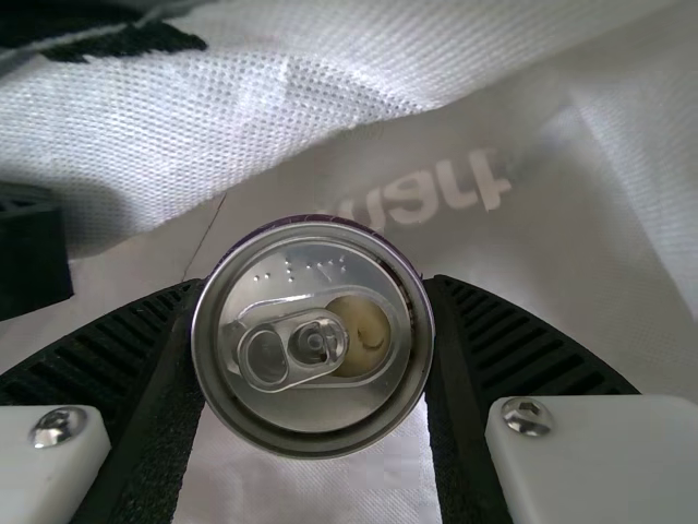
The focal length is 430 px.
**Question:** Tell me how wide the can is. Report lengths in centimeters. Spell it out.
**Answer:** Five centimetres.

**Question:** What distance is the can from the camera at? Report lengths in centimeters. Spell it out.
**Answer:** Ten centimetres.

